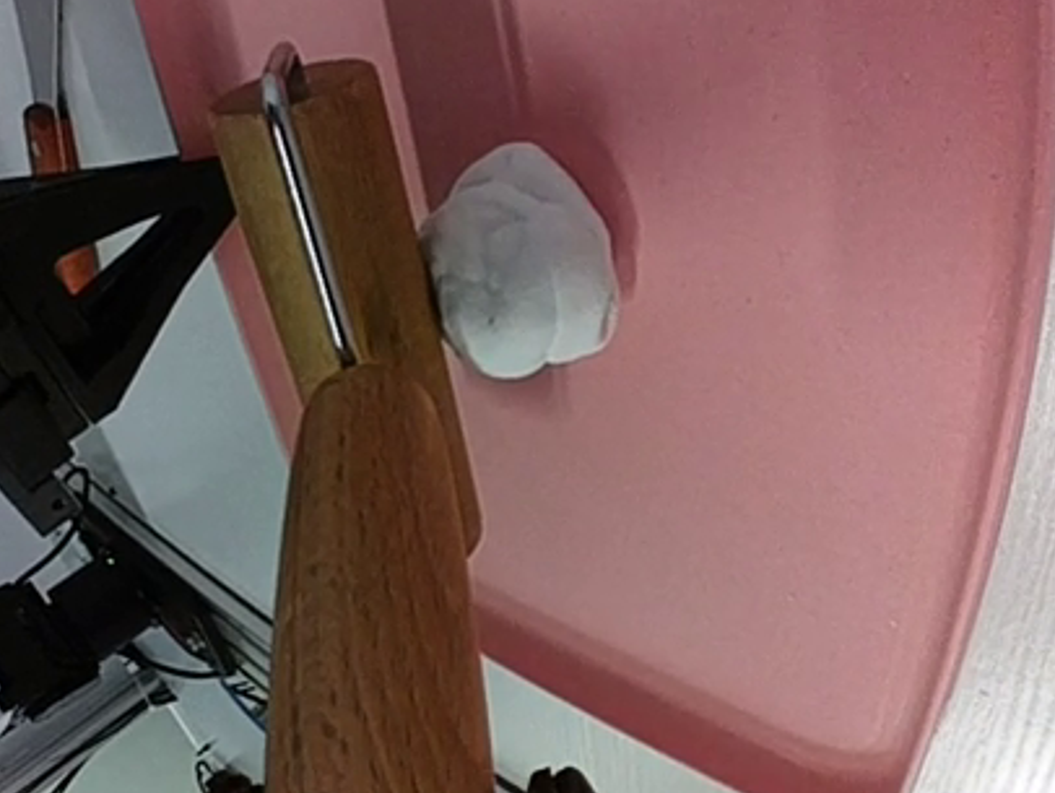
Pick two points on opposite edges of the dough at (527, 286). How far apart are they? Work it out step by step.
Physical span ≈ 4.1 cm
Edge pixels: (494, 152), (547, 364)
Apparent span = √((547 − 494)² + (364 − 152)²) = 219 px
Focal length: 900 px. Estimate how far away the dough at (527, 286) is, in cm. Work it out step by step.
Depth = focal length × physical span / apparent span = 900 × 4.1 / 219 = 16.8 cm
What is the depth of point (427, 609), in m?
0.102
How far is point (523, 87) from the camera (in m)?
0.166
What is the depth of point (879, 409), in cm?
14.3
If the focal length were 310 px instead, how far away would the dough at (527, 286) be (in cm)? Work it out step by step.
Depth = focal length × physical span / apparent span = 310 × 4.1 / 219 = 5.8 cm
